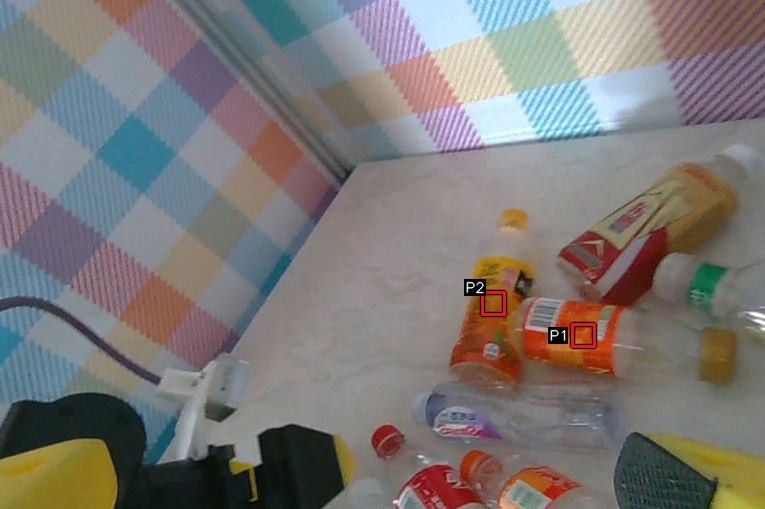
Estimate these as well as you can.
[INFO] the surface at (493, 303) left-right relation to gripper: right
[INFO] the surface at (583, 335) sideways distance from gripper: 179 mm right
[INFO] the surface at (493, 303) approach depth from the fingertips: 353 mm
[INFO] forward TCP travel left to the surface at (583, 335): 275 mm
